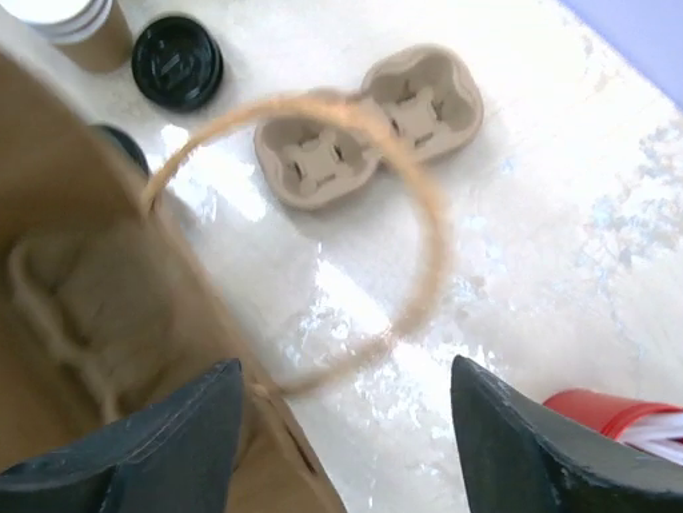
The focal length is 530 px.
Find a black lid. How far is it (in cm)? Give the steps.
Location: (178, 66)
Edge pixels: (146, 28), (207, 101)
Span in the image = √((207 - 146)² + (101 - 28)²) = 95 px
True span ≈ 9.1 cm
Depth = focal length · true span / span in the image = 530 · 9.1 / 95 = 50.8 cm
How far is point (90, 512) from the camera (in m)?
0.064
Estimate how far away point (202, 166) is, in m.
0.541
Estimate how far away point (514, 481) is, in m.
0.094
